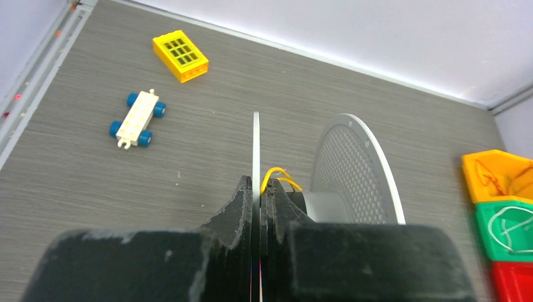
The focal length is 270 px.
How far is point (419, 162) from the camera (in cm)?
64.0
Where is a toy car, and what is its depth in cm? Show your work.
Location: (128, 130)
Opposite edges: (124, 146), (152, 89)
Size in the image = sqrt((152 - 124)**2 + (146 - 89)**2) = 64 px
Actual size ~ 11.4 cm
Distance from the camera = focal length * actual size / size in the image = 270 * 11.4 / 64 = 48.1 cm
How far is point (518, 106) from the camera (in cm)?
79.3
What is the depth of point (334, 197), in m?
0.19
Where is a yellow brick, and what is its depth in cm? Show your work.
Location: (185, 61)
Opposite edges: (162, 35), (198, 75)
Size in the image = sqrt((198 - 162)**2 + (75 - 35)**2) = 54 px
Actual size ~ 10.5 cm
Distance from the camera = focal length * actual size / size in the image = 270 * 10.5 / 54 = 52.5 cm
